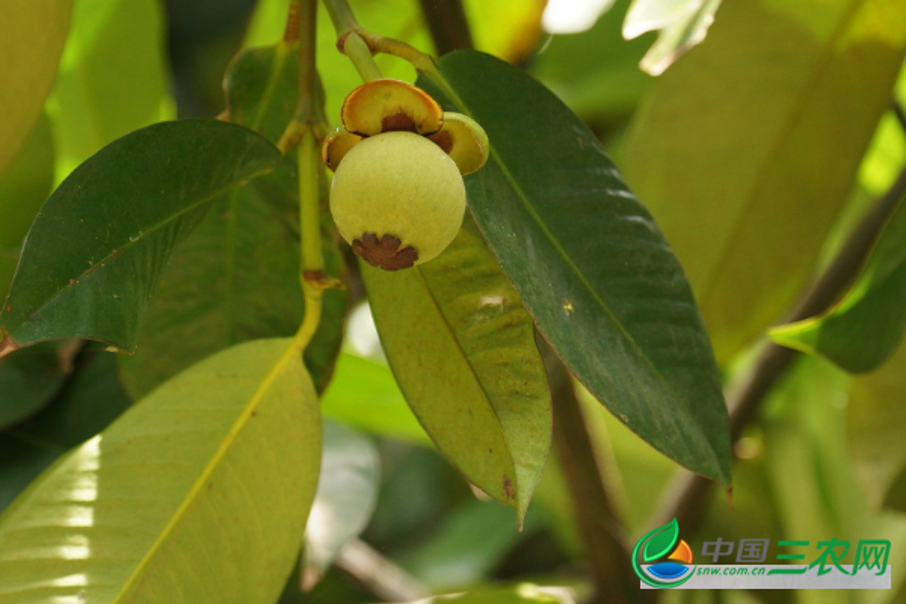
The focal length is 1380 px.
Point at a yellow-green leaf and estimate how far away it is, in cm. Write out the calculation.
Position in the image: (468, 364)
Edge pixels: (426, 265), (523, 515)
Span in the image = sqrt((523 - 426)^2 + (515 - 265)^2) = 268 px
Real span ≈ 10.3 cm
Depth = focal length * real span / span in the image = 1380 * 10.3 / 268 = 53.0 cm
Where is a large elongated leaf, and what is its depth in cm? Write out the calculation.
Position in the image: (592, 266)
Edge pixels: (465, 55), (725, 480)
Span in the image = sqrt((725 - 465)^2 + (480 - 55)^2) = 498 px
Real span ≈ 19.4 cm
Depth = focal length * real span / span in the image = 1380 * 19.4 / 498 = 53.8 cm
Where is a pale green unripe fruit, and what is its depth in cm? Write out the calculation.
Position in the image: (397, 200)
Edge pixels: (375, 136), (420, 263)
Span in the image = sqrt((420 - 375)^2 + (263 - 136)^2) = 135 px
Real span ≈ 4.5 cm
Depth = focal length * real span / span in the image = 1380 * 4.5 / 135 = 46.0 cm
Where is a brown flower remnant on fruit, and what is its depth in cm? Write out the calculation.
Position in the image: (384, 252)
Edge pixels: (352, 243), (417, 260)
Span in the image = sqrt((417 - 352)^2 + (260 - 243)^2) = 67 px
Real span ≈ 2.2 cm
Depth = focal length * real span / span in the image = 1380 * 2.2 / 67 = 45.3 cm
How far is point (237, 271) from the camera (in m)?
0.64
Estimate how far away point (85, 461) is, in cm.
54.5
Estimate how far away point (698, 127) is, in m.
0.74
